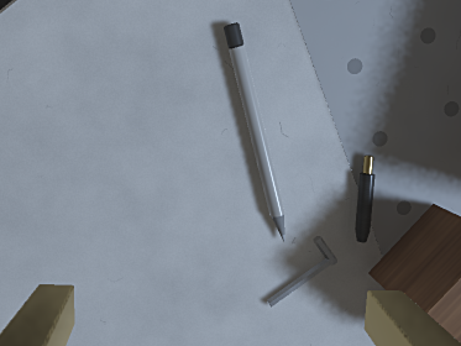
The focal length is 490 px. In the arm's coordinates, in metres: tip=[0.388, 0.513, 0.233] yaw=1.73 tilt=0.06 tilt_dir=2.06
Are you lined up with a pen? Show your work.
Pen: at (255, 125)
Spot straight below the gripper: (176, 159)
Error right in the image ≈ 0.043 m
Error up in the image ≈ 0.020 m
Image right, in the arm's axes = (cos(yaw), sin(yaw)) = (cos(1.73), sin(1.73)) = (-0.159, 0.987)
Image up, in the arm's axes = (-sin(yaw), cos(yaw)) = (-0.987, -0.159)
Move = error right × image right + error up × image up = 0.043 × (-0.159, 0.987) + 0.020 × (-0.987, -0.159) = (-0.027, 0.039) m
Goal = tip + move = (0.388, 0.513) + (-0.027, 0.039) = (0.361, 0.552) m
Distance to move = √((-0.027)² + 0.039²) = 0.047 m
Lined up (within 0.02 m)? 0.047 ≥ 0.02, so no
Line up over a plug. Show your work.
Plug: at (365, 200)
Spot straight below the gripper: (176, 159)
Error right in the image ≈ 0.110 m
Error up in the image ≈ -0.023 m
Image right, in the arm's axes = (cos(yaw), sin(yaw)) = (cos(1.73), sin(1.73)) = (-0.159, 0.987)
Image up, in the arm's axes = (-sin(yaw), cos(yaw)) = (-0.987, -0.159)
Move = error right × image right + error up × image up = 0.110 × (-0.159, 0.987) + (-0.023) × (-0.987, -0.159) = (0.005, 0.112) m
Goal = tip + move = (0.388, 0.513) + (0.005, 0.112) = (0.393, 0.625) m
Distance to move = √(0.005² + 0.112²) = 0.112 m
Lined up before moving (within 0.02 m)? 0.112 ≥ 0.02, so no
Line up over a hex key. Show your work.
Hex key: at (308, 274)
Spot straight below the gripper: (176, 159)
Error right in the image ≈ 0.080 m
Error up in the image ≈ -0.070 m
Image right, in the arm's axes = (cos(yaw), sin(yaw)) = (cos(1.73), sin(1.73)) = (-0.159, 0.987)
Image up, in the arm's axes = (-sin(yaw), cos(yaw)) = (-0.987, -0.159)
Move = error right × image right + error up × image up = 0.080 × (-0.159, 0.987) + (-0.070) × (-0.987, -0.159) = (0.056, 0.090) m
Goal = tip + move = (0.388, 0.513) + (0.056, 0.090) = (0.444, 0.603) m
Distance to move = √(0.056² + 0.090²) = 0.106 m
Lined up before moving (within 0.02 m)? 0.106 ≥ 0.02, so no
